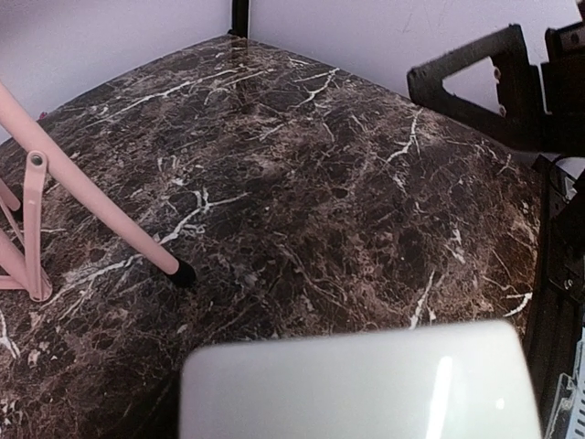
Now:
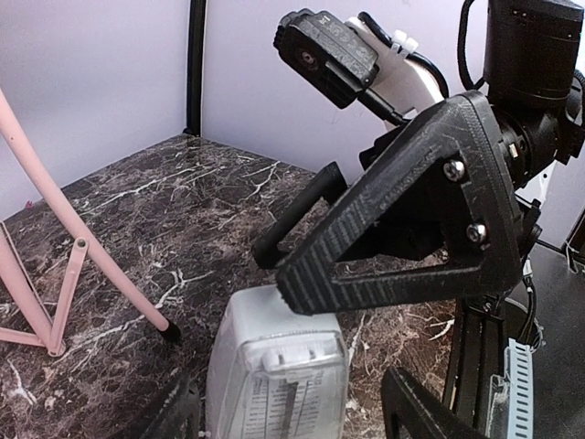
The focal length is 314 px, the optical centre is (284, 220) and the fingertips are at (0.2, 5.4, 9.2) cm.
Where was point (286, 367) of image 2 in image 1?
out of view
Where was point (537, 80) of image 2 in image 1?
out of view
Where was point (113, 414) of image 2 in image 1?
[103, 379]
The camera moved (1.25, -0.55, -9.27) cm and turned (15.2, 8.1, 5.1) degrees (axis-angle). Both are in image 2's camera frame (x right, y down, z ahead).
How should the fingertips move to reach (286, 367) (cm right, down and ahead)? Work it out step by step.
Same point in image 1: out of view, so can't triangulate
Depth: about 9.0 cm
Right of the camera: about 0.1 cm
Down from the camera: about 4.5 cm
Offset = (right, down, depth) - fingertips = (0.1, 4.5, 9.0) - (0.2, 5.4, 9.2) = (-0.1, -0.9, -0.2) cm
Between the fingers? yes
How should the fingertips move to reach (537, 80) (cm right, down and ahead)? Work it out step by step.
Same point in image 1: out of view, so can't triangulate
Depth: about 11.1 cm
Right of the camera: about 12.8 cm
Down from the camera: about -7.0 cm
Offset = (right, down, depth) - fingertips = (12.8, -7.0, 11.1) - (0.2, 5.4, 9.2) = (12.6, -12.4, 1.9) cm
Between the fingers? no
